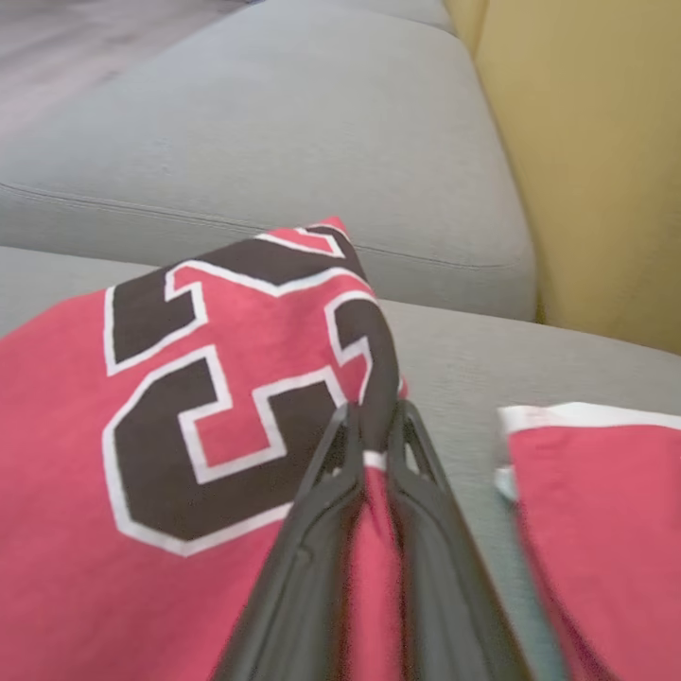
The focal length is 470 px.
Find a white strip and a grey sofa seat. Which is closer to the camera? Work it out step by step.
White strip: at (577, 414), depth: about 19.5 cm
Grey sofa seat: at (304, 116), depth: about 50.3 cm
Comparison: 19.5 < 50.3
Closer to the camera: white strip
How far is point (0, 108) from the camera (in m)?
1.247
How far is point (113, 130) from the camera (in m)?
0.438
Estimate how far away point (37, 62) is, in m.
1.532
